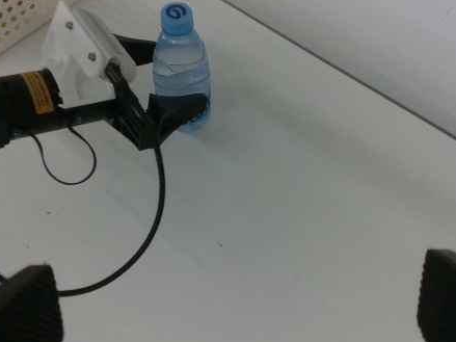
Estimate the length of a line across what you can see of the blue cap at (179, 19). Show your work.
Physical size: about 3.0 cm
Edges: (161, 19), (192, 19)
Size in the image = 192 - 161 = 31 px
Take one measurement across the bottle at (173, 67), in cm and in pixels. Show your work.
Physical size: about 5.8 cm
Edges: (153, 70), (208, 64)
Size in the image = sqrt((208 - 153)^2 + (70 - 64)^2) = 55 px
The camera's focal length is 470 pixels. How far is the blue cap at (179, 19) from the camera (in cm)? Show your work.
Distance = focal length * physical size / size in the image = 470 * 3.0 / 31 = 45.5 cm
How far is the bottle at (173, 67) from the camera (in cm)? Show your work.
Distance = focal length * physical size / size in the image = 470 * 5.8 / 55 = 49.6 cm
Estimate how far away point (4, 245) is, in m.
0.493
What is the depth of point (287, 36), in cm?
73.2
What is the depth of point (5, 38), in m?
0.623
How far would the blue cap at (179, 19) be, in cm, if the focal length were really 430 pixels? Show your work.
Distance = focal length * physical size / size in the image = 430 * 3.0 / 31 = 41.6 cm
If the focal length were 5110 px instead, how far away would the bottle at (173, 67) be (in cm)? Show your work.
Distance = focal length * physical size / size in the image = 5110 * 5.8 / 55 = 538.9 cm
